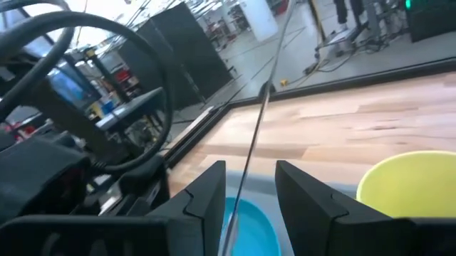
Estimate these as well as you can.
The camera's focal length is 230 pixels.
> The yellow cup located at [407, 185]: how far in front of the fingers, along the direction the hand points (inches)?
2.3 inches
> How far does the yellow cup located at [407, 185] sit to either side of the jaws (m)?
right: 0.132 metres
